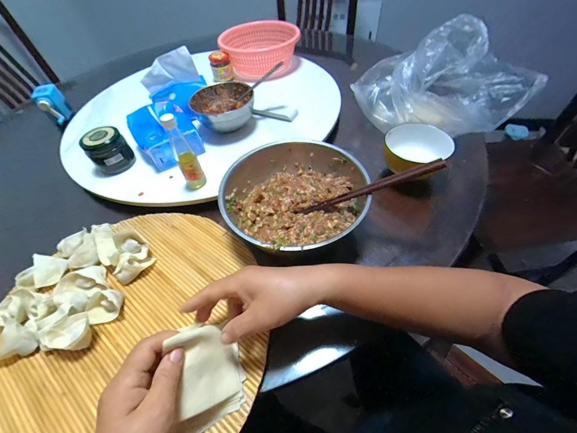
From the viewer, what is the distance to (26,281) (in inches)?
14.98

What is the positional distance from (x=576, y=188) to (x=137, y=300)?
1.376m

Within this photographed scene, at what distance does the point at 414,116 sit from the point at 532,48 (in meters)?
0.206

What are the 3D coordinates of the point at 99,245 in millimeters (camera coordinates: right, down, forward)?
(-290, 45, 410)

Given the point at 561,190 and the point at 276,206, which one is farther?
the point at 561,190

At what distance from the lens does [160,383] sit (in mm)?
241

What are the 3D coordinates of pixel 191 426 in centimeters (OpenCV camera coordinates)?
(-10.3, 22.4, 28.5)

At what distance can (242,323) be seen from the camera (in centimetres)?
26.8

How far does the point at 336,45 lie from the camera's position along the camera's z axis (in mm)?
1339

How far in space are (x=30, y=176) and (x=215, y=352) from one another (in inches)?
23.95

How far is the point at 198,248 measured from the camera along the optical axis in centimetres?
42.5

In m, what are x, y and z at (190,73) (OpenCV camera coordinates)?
(-0.218, -0.317, 0.596)

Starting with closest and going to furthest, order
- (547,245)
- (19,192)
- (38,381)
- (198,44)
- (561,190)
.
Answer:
(38,381)
(19,192)
(561,190)
(547,245)
(198,44)

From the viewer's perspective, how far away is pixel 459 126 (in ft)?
1.711

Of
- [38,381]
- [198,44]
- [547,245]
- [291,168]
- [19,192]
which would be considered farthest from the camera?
[198,44]

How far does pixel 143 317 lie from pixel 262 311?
0.673 ft

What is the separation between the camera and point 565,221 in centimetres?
101.4

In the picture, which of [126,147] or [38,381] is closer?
[38,381]

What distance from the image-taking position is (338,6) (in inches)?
47.95

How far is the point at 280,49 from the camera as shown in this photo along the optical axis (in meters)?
0.783

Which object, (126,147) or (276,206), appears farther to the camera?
(126,147)

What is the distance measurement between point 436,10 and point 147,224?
3.799 feet

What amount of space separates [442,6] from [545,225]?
91.2cm
